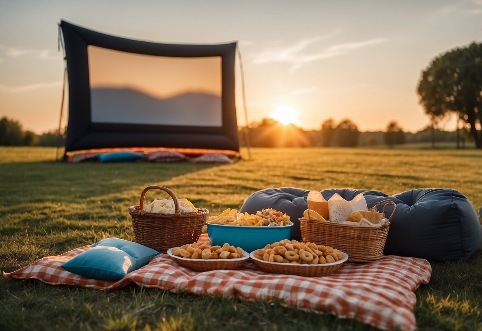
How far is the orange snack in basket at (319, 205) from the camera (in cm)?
303.7
